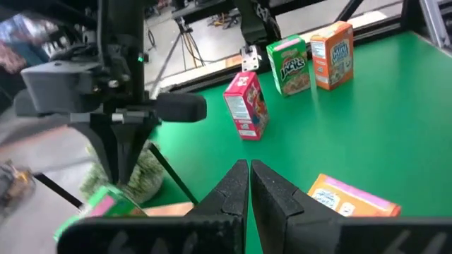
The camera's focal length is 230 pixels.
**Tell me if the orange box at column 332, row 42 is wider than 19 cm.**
nope

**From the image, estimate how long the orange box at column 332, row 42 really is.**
13.1 cm

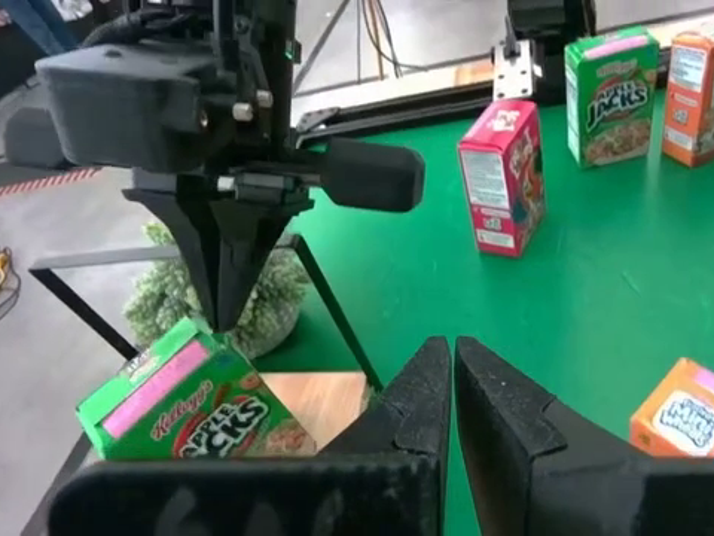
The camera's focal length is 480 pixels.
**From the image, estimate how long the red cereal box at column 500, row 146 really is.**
13.4 cm

